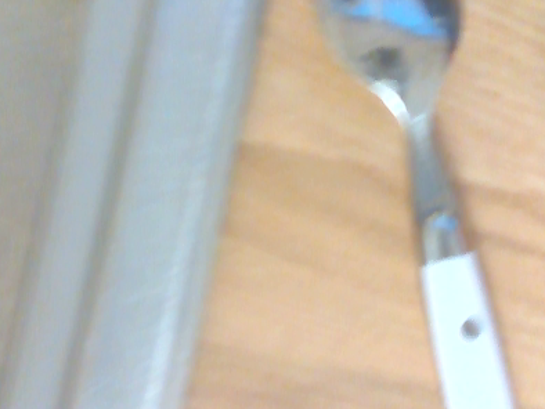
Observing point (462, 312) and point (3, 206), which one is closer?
point (462, 312)

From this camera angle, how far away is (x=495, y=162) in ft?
0.688

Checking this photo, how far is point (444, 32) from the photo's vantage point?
0.206 m

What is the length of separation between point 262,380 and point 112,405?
0.122ft

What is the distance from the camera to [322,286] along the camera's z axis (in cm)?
21.2

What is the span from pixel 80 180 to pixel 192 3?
0.169 feet

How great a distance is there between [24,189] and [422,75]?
9.97 inches

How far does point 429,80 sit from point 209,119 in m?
0.055

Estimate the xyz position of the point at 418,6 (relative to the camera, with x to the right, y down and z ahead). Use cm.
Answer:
(3.5, -4.8, 20.4)

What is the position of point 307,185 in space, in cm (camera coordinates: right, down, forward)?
(0.9, -0.5, 21.2)

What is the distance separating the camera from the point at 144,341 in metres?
0.204

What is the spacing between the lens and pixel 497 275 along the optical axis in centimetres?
21.0

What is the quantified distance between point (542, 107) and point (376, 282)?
60 millimetres

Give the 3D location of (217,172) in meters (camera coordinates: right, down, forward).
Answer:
(-0.014, -0.008, 0.207)

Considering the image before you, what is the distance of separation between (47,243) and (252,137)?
0.058m

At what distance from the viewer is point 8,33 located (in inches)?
15.82

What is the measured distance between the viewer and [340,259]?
211 mm

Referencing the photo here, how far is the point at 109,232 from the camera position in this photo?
0.205 meters

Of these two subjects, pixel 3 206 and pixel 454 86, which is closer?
pixel 454 86

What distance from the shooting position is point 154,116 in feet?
0.671
